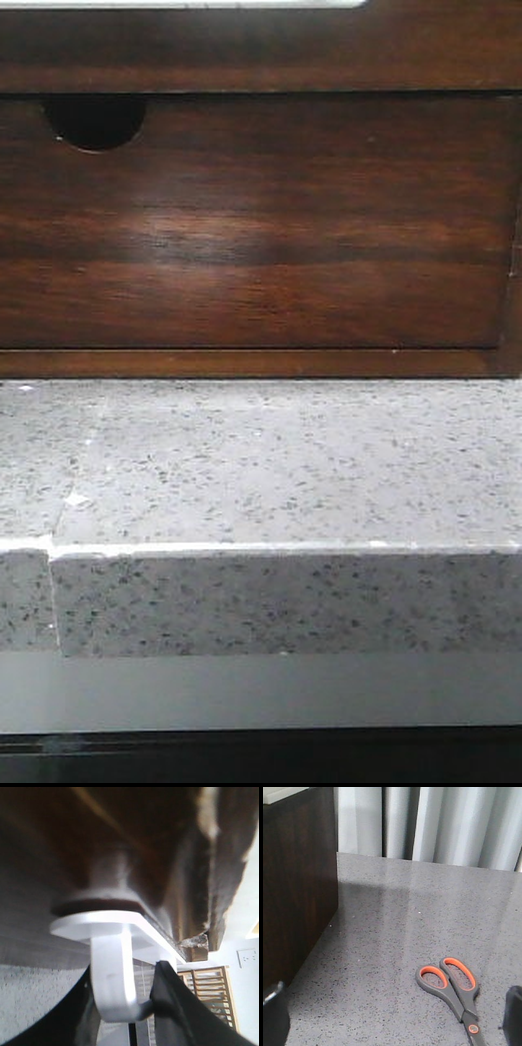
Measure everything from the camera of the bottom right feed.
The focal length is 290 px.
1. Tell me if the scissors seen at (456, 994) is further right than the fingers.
yep
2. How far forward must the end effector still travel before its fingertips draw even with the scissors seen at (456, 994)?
20.7 cm along the approach axis.
